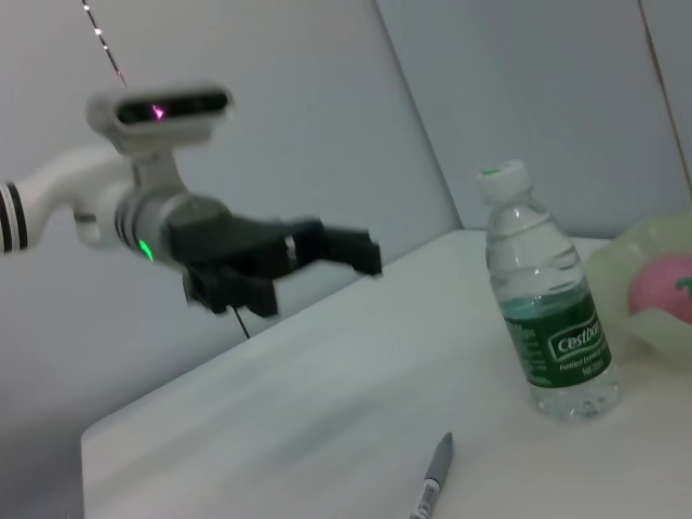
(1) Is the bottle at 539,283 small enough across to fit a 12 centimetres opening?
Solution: yes
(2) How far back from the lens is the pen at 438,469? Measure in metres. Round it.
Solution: 0.44 metres
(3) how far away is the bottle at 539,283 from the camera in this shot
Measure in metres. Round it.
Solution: 0.42 metres
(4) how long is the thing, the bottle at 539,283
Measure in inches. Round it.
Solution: 7 inches
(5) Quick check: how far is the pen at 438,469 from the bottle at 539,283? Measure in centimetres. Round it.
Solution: 14 centimetres
